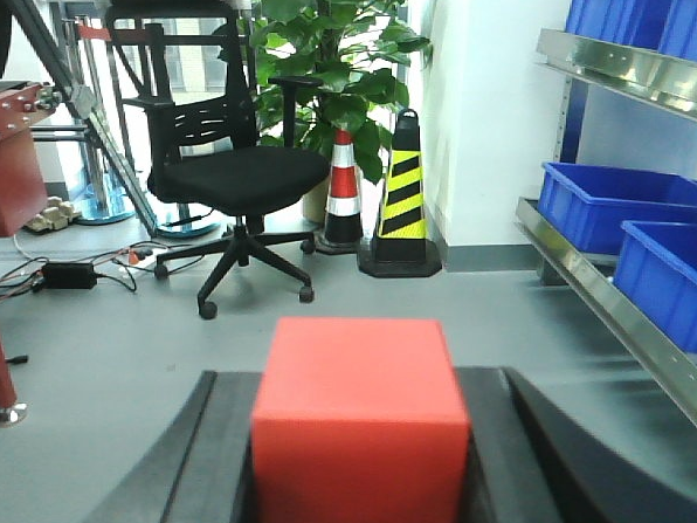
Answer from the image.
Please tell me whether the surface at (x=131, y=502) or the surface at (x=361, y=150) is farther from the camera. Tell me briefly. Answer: The surface at (x=361, y=150), it's more distant.
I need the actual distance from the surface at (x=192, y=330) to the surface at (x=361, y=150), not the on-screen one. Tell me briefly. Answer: Just about 107 cm.
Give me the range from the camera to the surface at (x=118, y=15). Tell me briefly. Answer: Its depth is about 195 cm.
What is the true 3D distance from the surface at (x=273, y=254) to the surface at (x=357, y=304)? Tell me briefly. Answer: Roughly 38 cm.
